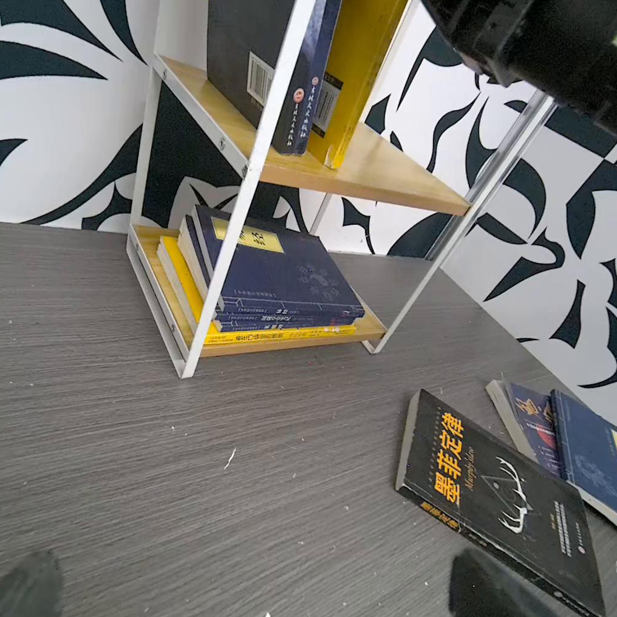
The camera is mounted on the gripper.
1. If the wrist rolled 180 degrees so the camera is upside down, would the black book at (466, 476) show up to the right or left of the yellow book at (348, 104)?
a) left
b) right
a
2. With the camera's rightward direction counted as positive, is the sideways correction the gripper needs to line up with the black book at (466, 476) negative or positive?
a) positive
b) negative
a
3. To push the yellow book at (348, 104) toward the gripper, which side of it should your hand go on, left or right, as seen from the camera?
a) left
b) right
b
